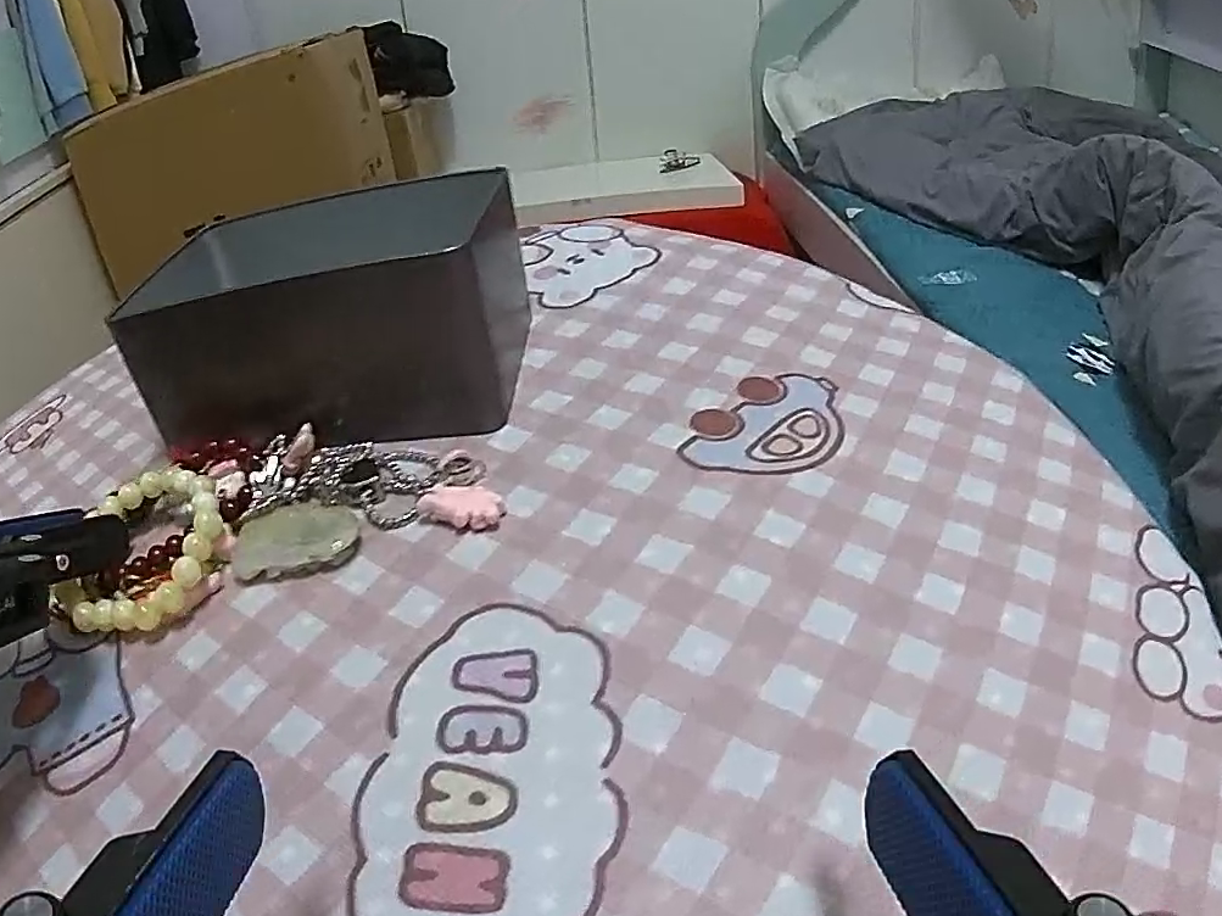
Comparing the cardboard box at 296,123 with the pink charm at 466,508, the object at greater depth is the cardboard box.
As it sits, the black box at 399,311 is 6.7 cm tall.
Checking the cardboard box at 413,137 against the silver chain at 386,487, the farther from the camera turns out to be the cardboard box.
